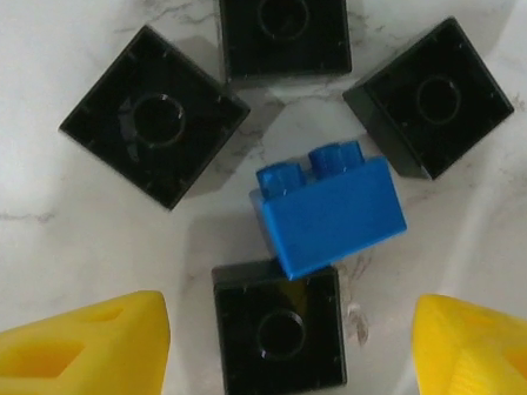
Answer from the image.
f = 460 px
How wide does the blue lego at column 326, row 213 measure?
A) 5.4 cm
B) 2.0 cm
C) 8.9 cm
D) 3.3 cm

D)

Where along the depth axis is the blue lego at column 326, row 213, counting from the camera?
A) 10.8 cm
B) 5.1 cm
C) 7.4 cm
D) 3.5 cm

A)

